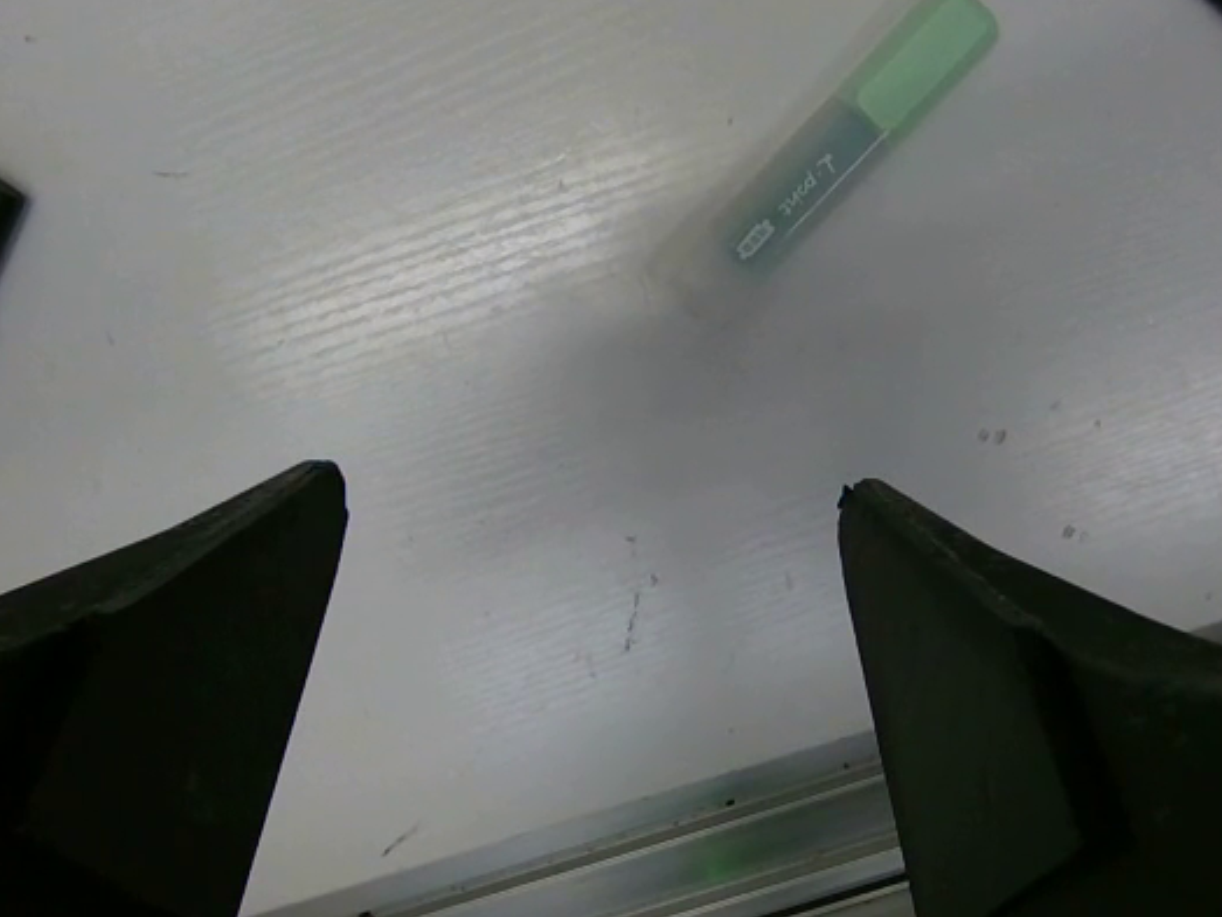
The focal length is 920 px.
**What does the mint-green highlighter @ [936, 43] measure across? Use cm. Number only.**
2

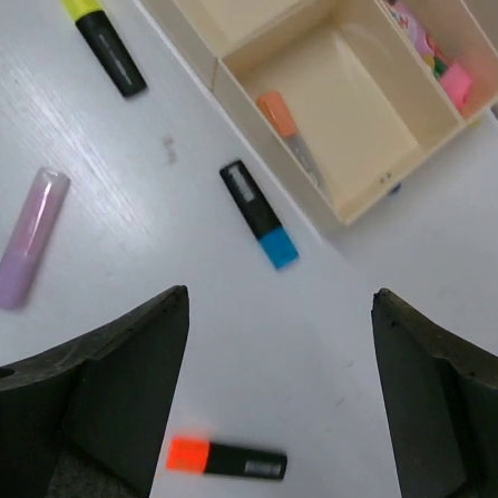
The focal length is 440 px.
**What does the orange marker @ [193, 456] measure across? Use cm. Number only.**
2

